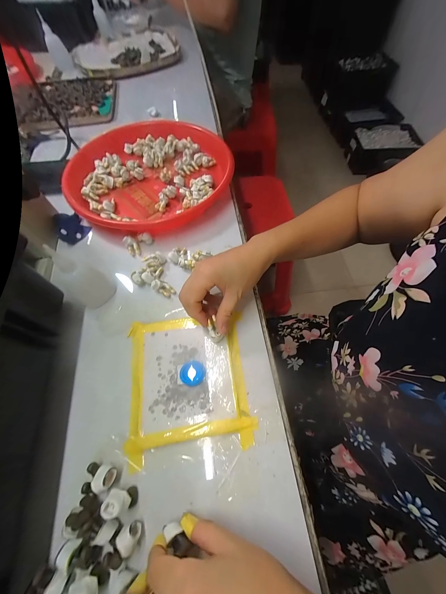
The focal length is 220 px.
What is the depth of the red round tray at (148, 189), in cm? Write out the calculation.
Endpoints: (62, 174), (233, 174)
Physical span ≈ 31.7 cm
Apparent span = 233 − 62 = 171 px
Distance = focal length × physical span ÷ apparent span = 220 × 31.7 ÷ 171 = 40.8 cm
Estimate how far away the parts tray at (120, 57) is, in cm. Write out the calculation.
Endpoints: (76, 67), (179, 44)
Physical span ≈ 30.9 cm
Apparent span = √((179 − 76)² + (67 − 44)²) = 106 px
Distance = focal length × physical span ÷ apparent span = 220 × 30.9 ÷ 106 = 64.1 cm
